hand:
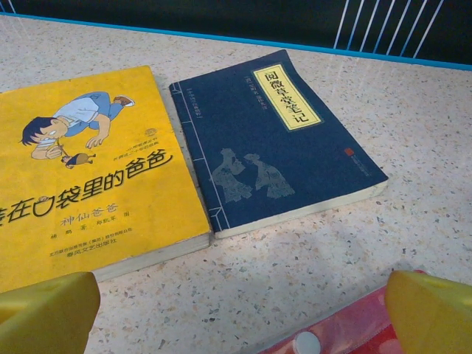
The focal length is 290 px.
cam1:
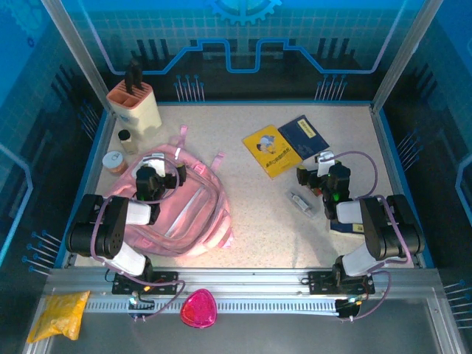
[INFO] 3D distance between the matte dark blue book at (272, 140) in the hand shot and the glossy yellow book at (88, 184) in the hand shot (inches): 5.7
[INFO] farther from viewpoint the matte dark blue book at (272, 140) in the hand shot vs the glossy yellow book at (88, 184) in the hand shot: matte dark blue book
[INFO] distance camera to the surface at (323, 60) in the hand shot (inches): 14.4
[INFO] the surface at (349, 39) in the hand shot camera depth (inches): 15.7
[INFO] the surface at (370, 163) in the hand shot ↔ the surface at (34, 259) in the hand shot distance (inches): 9.1
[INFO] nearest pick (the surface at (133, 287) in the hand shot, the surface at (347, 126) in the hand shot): surface at (133, 287) in the hand shot
